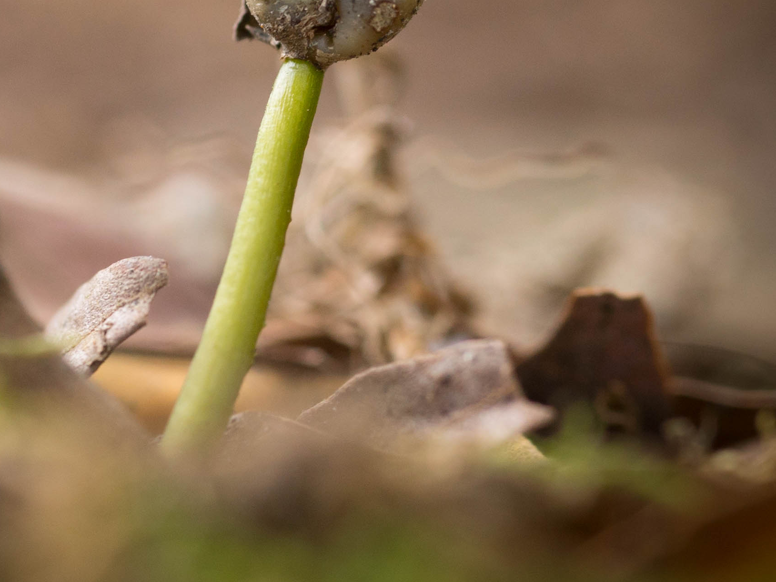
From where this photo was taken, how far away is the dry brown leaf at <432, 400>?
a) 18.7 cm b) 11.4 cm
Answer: b) 11.4 cm
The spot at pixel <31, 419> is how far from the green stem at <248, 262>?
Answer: 1.8 cm
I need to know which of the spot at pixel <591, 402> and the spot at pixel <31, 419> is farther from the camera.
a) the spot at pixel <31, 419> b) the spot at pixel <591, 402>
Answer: b) the spot at pixel <591, 402>
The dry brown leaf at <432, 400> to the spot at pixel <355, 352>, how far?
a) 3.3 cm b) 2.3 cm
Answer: a) 3.3 cm
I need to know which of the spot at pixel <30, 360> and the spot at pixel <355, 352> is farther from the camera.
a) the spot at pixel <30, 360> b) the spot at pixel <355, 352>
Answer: b) the spot at pixel <355, 352>
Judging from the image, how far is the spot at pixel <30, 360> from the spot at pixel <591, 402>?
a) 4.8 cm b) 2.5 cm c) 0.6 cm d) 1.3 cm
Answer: a) 4.8 cm
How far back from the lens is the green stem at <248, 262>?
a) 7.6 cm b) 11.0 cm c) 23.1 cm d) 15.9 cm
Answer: b) 11.0 cm
